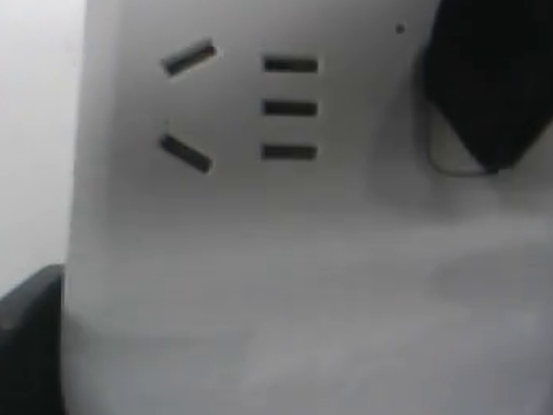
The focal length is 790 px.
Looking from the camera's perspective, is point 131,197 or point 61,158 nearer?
point 131,197

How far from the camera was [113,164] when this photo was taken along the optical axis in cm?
10.8

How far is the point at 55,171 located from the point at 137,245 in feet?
0.125

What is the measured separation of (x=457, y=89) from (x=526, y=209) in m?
0.020

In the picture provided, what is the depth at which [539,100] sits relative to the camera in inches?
3.51

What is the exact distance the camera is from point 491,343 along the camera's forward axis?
0.105 metres

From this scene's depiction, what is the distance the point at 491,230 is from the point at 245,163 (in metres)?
0.035

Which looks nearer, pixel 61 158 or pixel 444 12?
pixel 444 12

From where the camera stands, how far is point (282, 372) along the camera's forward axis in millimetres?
104

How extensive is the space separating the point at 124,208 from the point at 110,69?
20 millimetres

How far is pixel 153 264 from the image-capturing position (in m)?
0.105

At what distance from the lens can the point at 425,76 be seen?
109 millimetres

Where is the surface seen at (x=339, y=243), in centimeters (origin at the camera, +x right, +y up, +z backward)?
(0.8, -0.5, -10.6)

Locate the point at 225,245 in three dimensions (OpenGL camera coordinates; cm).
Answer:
(-0.7, -0.5, -10.6)

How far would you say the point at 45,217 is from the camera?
5.35 inches

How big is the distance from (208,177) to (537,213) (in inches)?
1.78

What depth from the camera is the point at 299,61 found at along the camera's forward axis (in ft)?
0.359

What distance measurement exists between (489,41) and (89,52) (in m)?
0.055

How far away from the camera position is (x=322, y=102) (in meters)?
0.109

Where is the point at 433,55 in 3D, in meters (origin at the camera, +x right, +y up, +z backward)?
(0.021, 0.020, -0.105)
